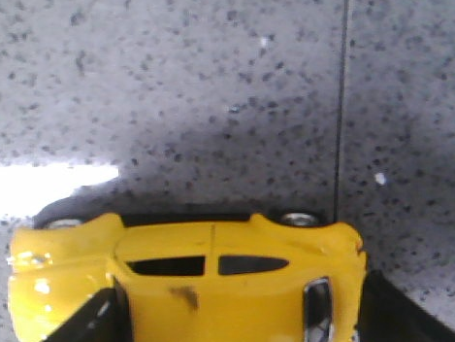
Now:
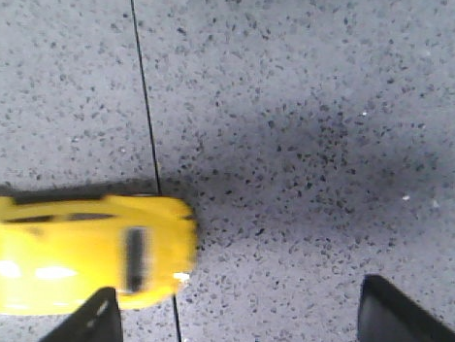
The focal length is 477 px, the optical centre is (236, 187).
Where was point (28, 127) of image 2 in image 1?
[172, 85]
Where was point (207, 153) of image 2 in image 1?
[413, 146]
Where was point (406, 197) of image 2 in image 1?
out of view
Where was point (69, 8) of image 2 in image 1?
out of view
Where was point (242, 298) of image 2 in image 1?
hidden
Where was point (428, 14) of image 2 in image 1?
out of view
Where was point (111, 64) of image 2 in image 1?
[302, 2]
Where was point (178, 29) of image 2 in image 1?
out of view
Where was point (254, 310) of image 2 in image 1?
out of view
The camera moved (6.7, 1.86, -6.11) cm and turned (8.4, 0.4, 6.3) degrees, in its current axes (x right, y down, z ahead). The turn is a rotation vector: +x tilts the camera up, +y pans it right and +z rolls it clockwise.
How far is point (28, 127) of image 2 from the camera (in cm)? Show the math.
Match in image 1: (172, 85)
Lens distortion: small
With the camera's turn undone = (172, 85) rotated by (-8.4, -0.4, -6.3) degrees = (163, 164)
Disparity in x = 163 - 28 = 135 px
Pixels from centre = 163 - 236 = -73 px
Depth = (focal length · move right - pixels from centre · move ahead) / disparity = (477 · 6.7 - (-73) · (-6.11)) / 135 = (3195.9 - 446.03) / 135 = 2749.87 / 135 = 20.4 cm
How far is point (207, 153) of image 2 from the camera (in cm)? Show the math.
Match in image 1: (413, 146)
Lens distortion: small
With the camera's turn undone = (413, 146) rotated by (-8.4, -0.4, -6.3) degrees = (407, 197)
Disparity in x = 407 - 207 = 200 px
Pixels from centre = 407 - 236 = 171 px
Depth = (focal length · move right - pixels from centre · move ahead) / disparity = (477 · 6.7 - 171 · (-6.11)) / 200 = (3195.9 - (-1044.81)) / 200 = 4240.71 / 200 = 21.2 cm
